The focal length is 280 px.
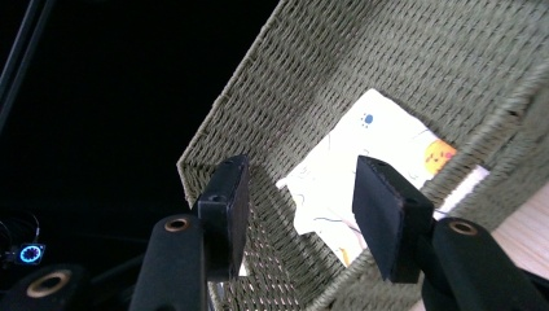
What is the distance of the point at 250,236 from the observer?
0.331m

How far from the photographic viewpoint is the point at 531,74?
0.123 m

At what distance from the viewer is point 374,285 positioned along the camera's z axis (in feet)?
0.563

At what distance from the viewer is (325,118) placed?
1.196ft

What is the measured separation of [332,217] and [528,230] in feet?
0.480

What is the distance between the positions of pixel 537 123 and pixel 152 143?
1.053 m

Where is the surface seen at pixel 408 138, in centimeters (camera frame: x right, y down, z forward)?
(12.6, -1.7, 26.1)

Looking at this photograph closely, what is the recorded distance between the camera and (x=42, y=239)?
1.068m

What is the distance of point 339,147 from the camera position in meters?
0.308

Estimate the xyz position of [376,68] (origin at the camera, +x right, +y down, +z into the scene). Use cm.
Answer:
(12.1, -10.4, 33.1)

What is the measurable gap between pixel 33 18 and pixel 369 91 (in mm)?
846

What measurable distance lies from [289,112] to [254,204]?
13.8cm

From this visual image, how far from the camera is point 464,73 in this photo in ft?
0.844

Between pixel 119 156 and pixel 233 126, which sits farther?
pixel 119 156

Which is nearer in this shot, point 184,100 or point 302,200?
point 302,200

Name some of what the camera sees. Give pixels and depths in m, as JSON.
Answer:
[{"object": "cloth", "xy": [347, 143], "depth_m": 0.302}]

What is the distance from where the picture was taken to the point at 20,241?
3.291 ft

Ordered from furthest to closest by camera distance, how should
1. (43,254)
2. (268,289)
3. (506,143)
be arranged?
1. (43,254)
2. (268,289)
3. (506,143)
